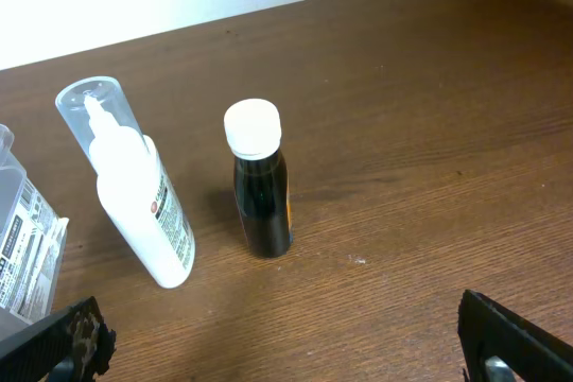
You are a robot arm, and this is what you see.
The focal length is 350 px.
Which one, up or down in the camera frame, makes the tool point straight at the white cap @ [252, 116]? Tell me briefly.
Up, toward the white cap @ [252, 116].

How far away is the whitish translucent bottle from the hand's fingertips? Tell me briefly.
About 114 mm straight-line.

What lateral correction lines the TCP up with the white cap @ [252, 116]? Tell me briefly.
Just about 8 mm left.

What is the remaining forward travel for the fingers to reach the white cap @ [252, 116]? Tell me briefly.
112 mm or so.

